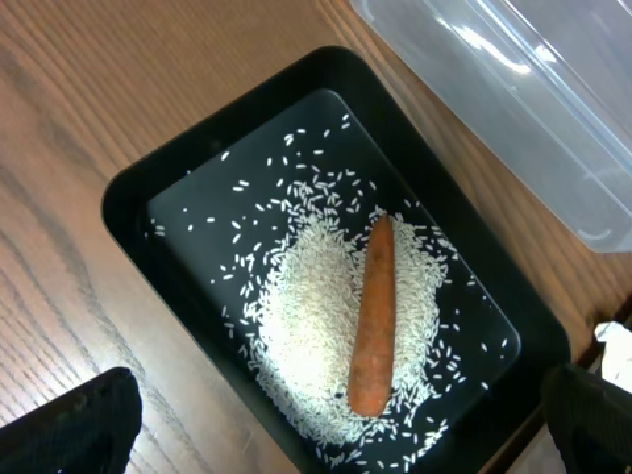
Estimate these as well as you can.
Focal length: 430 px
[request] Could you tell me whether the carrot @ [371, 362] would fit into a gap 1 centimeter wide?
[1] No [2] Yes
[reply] 1
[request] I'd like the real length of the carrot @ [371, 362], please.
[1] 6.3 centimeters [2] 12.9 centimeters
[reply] 2
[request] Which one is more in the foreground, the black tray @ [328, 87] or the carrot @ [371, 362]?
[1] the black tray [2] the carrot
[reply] 2
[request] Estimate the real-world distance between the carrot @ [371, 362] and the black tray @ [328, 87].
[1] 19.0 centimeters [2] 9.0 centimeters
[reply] 1
